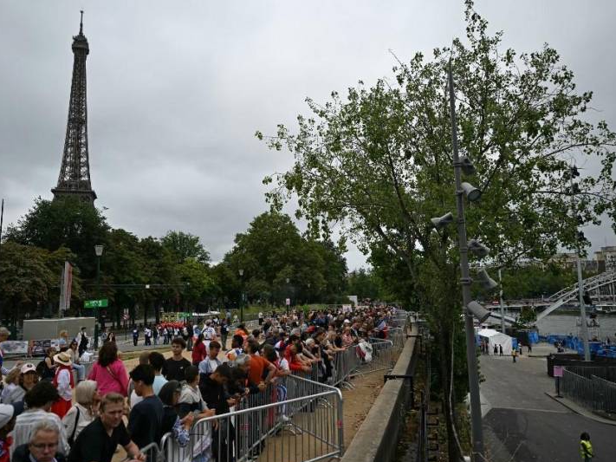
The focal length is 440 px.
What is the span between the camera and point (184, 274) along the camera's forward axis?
70.0 meters

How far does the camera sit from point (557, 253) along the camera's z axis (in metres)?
13.0

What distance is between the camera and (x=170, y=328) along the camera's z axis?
34091 mm

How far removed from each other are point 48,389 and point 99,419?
37.6 inches

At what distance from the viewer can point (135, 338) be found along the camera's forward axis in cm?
3225

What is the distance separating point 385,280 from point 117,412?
22.4 m

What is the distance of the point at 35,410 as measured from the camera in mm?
3880

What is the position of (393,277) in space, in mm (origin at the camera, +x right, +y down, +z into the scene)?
(4724, 2594, 24527)

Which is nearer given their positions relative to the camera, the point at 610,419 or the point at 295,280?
the point at 610,419

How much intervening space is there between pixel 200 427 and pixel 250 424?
148cm

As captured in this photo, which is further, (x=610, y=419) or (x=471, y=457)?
(x=610, y=419)

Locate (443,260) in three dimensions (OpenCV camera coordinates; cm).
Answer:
(404, 89, 1337)

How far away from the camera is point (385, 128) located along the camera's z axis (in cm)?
1413

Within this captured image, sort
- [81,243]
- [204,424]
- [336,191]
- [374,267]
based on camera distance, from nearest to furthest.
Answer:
[204,424]
[336,191]
[374,267]
[81,243]

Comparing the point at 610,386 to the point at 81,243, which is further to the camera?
the point at 81,243

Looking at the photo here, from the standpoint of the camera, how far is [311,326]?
15.1 meters

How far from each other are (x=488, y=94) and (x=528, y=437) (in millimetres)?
15611

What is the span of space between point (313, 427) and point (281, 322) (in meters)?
16.2

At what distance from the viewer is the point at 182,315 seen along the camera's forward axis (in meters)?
45.8

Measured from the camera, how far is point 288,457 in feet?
21.3

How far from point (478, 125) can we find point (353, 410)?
8887mm

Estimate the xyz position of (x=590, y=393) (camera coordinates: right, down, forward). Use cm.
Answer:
(1563, 899, 2495)

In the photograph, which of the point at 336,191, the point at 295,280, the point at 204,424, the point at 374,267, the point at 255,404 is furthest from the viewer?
the point at 295,280
